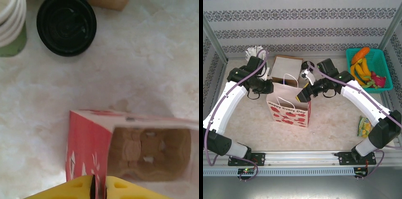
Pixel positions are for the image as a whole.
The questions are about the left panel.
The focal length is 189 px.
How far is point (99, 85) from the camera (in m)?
0.335
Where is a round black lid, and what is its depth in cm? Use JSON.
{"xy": [66, 26], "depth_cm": 29.6}
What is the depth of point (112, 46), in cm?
33.7
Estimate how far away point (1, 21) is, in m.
0.163
